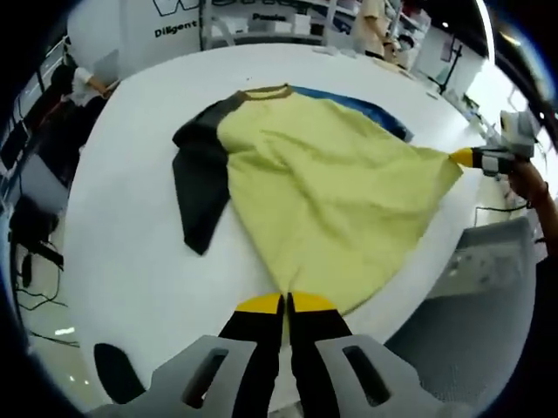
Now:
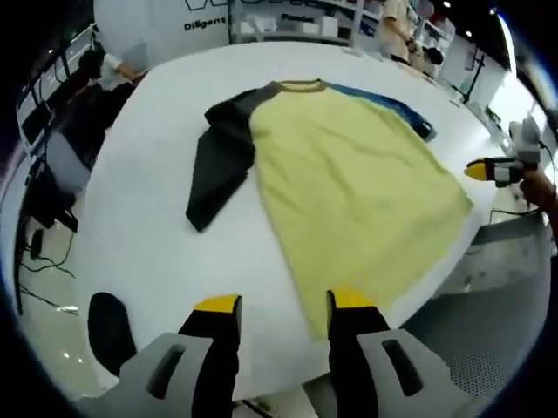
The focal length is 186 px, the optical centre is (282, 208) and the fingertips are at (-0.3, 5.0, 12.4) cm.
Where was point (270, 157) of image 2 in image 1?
[241, 171]
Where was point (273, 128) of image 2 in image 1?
[240, 141]
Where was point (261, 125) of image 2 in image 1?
[229, 139]
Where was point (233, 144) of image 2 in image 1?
[205, 162]
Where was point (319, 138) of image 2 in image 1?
[286, 148]
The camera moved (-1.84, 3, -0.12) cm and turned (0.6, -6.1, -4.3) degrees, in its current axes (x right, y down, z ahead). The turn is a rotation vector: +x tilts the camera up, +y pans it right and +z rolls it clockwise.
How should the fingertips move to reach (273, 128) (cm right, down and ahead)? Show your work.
Match in image 1: (240, 141)
Lens distortion: too large to triangulate
Estimated depth ≈ 23.6 cm
Right of the camera ≈ -1.3 cm
Down from the camera ≈ -10.9 cm
Offset = (right, down, depth) − fingertips = (-1.3, -10.9, 23.6) − (-0.3, 5.0, 12.4) = (-1.0, -15.9, 11.2) cm
Between the fingers? no
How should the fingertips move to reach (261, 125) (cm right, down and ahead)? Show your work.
Match in image 1: (229, 139)
Lens distortion: too large to triangulate
Estimated depth ≈ 23.0 cm
Right of the camera ≈ -2.8 cm
Down from the camera ≈ -11.1 cm
Offset = (right, down, depth) − fingertips = (-2.8, -11.1, 23.0) − (-0.3, 5.0, 12.4) = (-2.5, -16.1, 10.6) cm
Between the fingers? no
